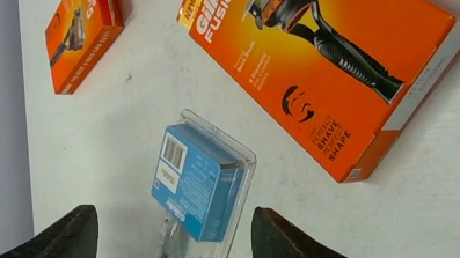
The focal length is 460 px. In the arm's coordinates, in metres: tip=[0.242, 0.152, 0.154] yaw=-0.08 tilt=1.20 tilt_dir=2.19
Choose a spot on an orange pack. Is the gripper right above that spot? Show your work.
Orange pack: pixel (337, 51)
Where the gripper would land: (428, 176)
Error right in the image ≈ -0.038 m
Error up in the image ≈ 0.065 m
Image right, in the arm's axes = (cos(yaw), sin(yaw)) = (cos(-0.08), sin(-0.08)) = (0.997, -0.080)
Image up, in the arm's axes = (-sin(yaw), cos(yaw)) = (0.080, 0.997)
Move = error right × image right + error up × image up = -0.038 × (0.997, -0.080) + 0.065 × (0.080, 0.997) = (-0.033, 0.068) m
Target = tip + move = (0.242, 0.152) + (-0.033, 0.068) = (0.209, 0.220) m
Distance to move = √((-0.033)² + 0.068²) = 0.076 m
Lined up (within 0.02 m)? 0.076 ≥ 0.02, so no
